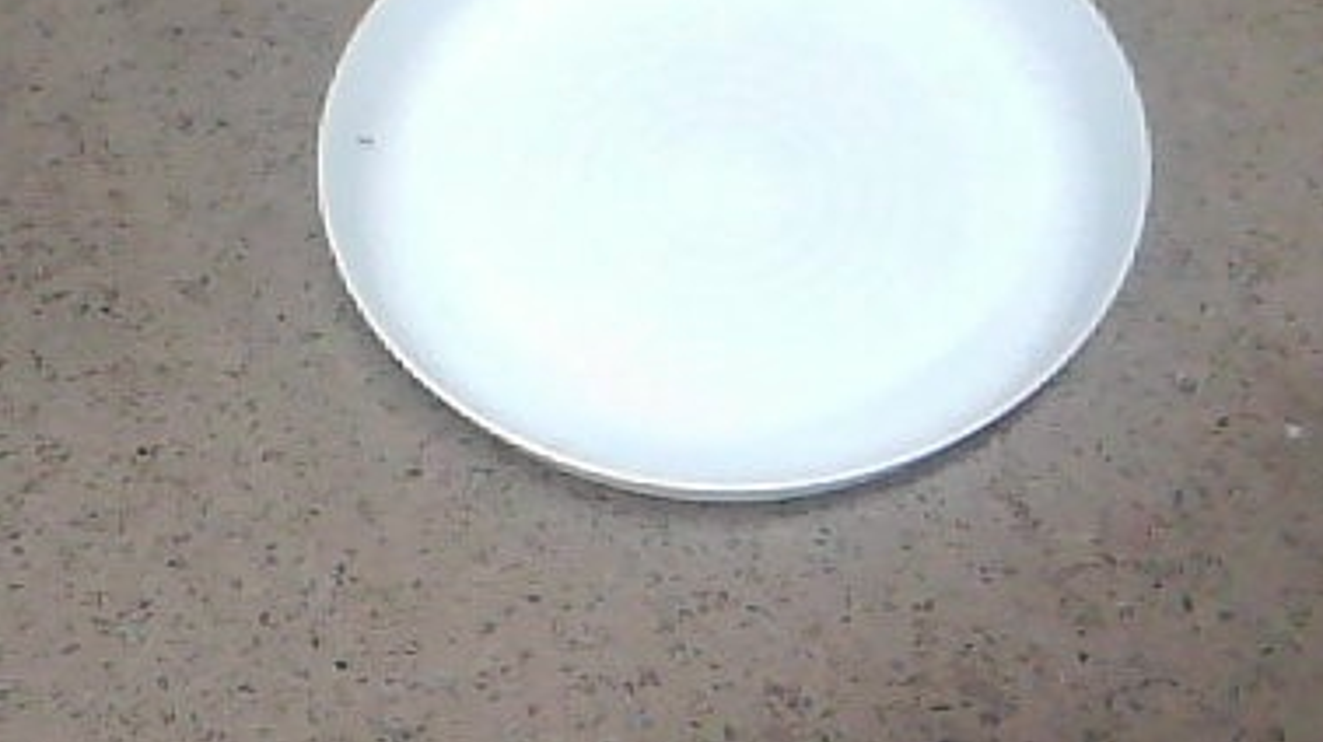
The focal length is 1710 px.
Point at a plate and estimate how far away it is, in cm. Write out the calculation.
Pixel: (733, 155)
Opposite edges: (320, 171), (1146, 171)
Apparent span = 1146 - 320 = 826 px
Real span ≈ 18.2 cm
Distance from the camera = focal length × real span / apparent span = 1710 × 18.2 / 826 = 37.7 cm
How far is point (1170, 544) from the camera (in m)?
0.35
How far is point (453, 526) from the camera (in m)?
0.36
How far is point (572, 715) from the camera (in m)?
0.34
